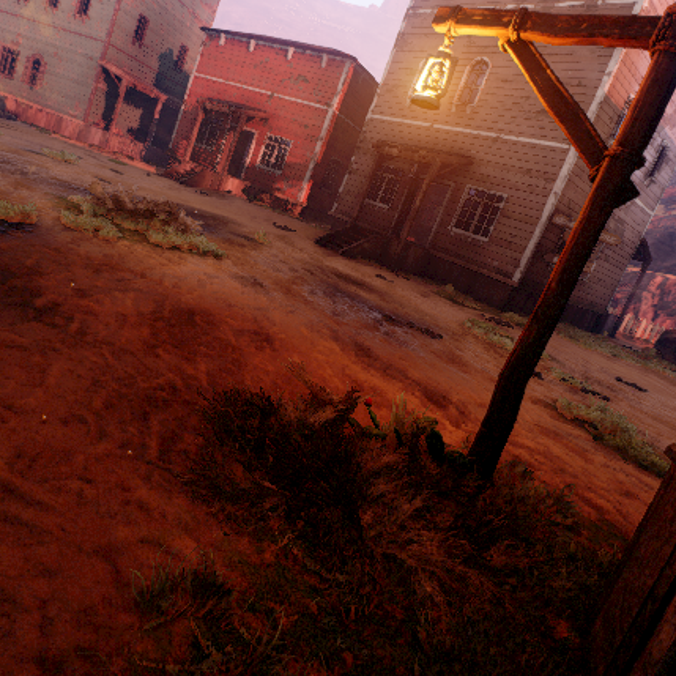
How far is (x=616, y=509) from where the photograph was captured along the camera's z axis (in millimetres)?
4342

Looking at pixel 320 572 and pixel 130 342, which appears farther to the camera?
pixel 130 342

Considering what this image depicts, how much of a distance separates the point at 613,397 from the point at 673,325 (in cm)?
2275

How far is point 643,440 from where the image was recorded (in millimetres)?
6461

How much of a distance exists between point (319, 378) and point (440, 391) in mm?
1617

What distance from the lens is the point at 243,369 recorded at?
3.88m

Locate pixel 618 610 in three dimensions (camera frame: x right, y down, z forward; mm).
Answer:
(1090, 1059, 2333)

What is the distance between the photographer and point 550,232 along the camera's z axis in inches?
602

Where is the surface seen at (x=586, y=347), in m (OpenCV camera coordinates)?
(6.07, 0.11, 13.57)

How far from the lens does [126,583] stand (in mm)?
1761

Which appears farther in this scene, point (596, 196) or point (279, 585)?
point (596, 196)

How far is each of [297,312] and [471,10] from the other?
379 centimetres

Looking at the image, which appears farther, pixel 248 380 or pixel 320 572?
pixel 248 380

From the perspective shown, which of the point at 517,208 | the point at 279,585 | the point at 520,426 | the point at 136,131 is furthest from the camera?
the point at 136,131

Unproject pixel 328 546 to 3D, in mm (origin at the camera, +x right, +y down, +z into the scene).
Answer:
(-58, 838, 2218)

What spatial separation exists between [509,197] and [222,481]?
15148mm

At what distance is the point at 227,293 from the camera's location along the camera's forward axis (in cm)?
589

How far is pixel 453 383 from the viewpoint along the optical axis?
5995 millimetres

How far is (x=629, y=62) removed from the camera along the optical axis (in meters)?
14.2

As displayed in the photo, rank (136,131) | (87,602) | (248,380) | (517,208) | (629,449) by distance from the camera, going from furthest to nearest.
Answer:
(136,131) → (517,208) → (629,449) → (248,380) → (87,602)

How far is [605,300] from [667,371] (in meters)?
6.50

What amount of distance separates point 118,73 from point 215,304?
2268cm

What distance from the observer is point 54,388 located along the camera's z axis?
8.55ft
